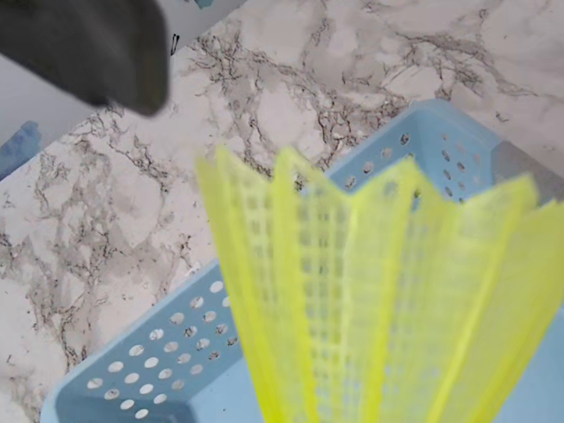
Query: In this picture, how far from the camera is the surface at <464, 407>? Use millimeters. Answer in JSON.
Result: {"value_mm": 75}
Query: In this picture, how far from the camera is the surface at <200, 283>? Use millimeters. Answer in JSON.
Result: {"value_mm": 315}
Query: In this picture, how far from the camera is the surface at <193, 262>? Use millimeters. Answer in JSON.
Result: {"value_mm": 441}
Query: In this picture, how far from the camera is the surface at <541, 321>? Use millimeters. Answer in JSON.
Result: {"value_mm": 73}
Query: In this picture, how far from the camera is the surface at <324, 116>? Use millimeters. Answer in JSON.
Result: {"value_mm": 486}
